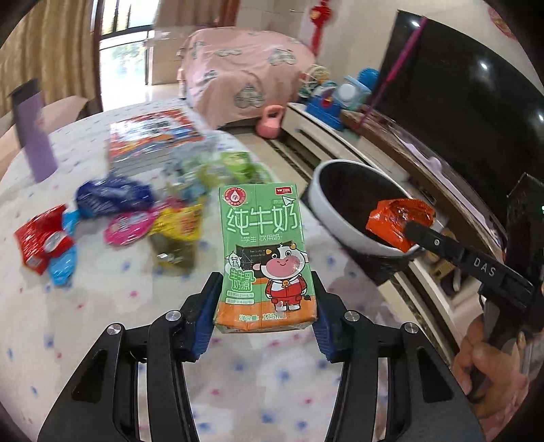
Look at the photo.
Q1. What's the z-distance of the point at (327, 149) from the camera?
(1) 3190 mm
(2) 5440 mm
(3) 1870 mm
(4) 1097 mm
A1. (4) 1097 mm

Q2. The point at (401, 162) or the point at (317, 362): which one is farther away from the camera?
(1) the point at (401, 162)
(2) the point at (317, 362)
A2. (1) the point at (401, 162)

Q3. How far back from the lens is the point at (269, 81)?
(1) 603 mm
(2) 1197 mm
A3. (2) 1197 mm

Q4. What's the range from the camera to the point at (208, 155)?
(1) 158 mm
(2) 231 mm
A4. (2) 231 mm

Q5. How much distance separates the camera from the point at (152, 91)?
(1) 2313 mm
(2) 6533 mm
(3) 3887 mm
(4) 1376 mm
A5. (1) 2313 mm

